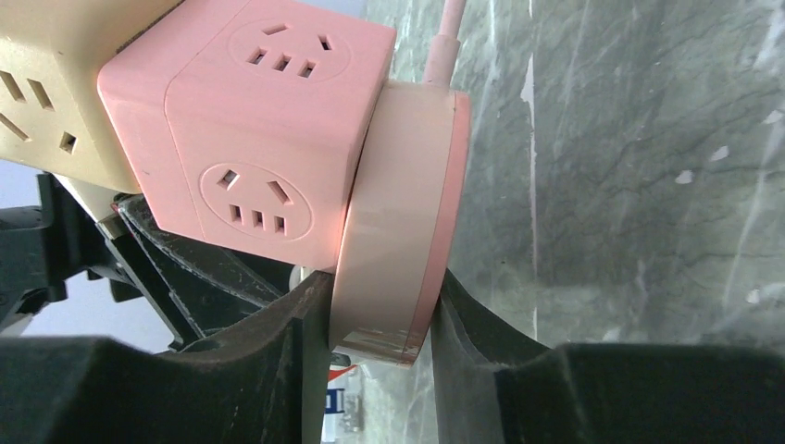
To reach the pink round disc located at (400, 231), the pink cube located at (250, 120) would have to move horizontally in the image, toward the right.
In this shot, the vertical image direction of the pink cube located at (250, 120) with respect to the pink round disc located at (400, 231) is up.
